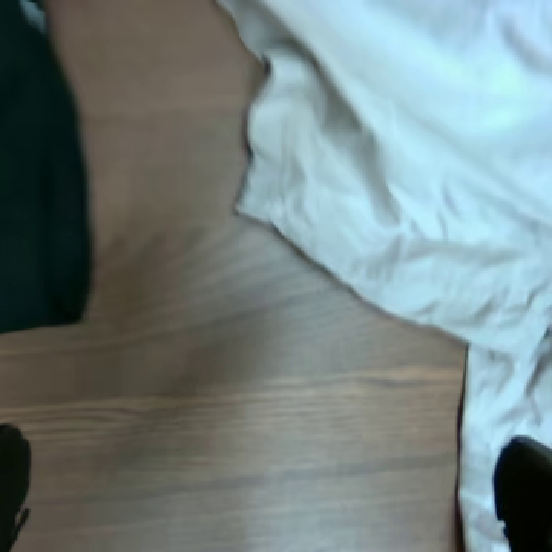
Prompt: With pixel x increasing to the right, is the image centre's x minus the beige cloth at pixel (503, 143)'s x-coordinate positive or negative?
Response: negative

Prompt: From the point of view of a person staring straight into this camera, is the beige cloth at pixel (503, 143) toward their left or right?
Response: left

